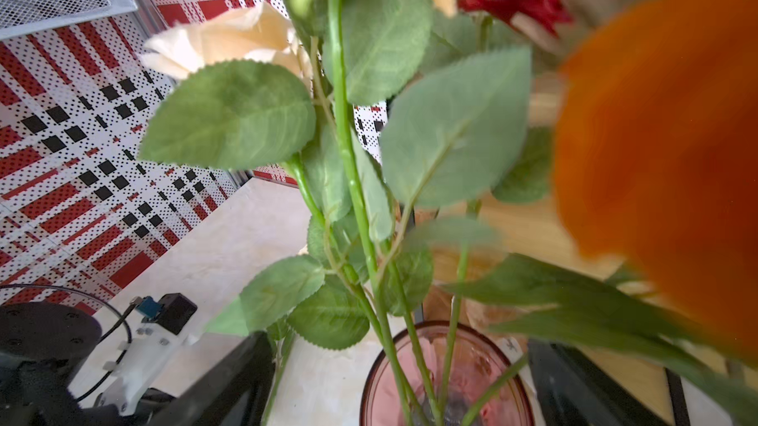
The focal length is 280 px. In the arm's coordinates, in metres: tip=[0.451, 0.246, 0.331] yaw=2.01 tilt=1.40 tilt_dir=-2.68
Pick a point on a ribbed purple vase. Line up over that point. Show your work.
Ribbed purple vase: pixel (476, 374)
Where the gripper would land: below the picture
Gap right in the picture ≈ 0.038 m
Gap up in the picture ≈ 0.037 m
Picture right, in the arm's axes = (cos(yaw), sin(yaw)) = (cos(2.01), sin(2.01)) = (-0.425, 0.905)
Picture up, in the arm's axes = (-sin(yaw), cos(yaw)) = (-0.905, -0.425)
Move = gap right × picture right + gap up × picture up = 0.038 × (-0.425, 0.905) + 0.037 × (-0.905, -0.425) = (-0.050, 0.019) m
Target = tip + move = (0.451, 0.246) + (-0.050, 0.019) = (0.401, 0.265) m
Length of the move = √((-0.050)² + 0.019²) = 0.053 m
Lined up to begin with (within 0.02 m)? 0.053 ≥ 0.02, so no
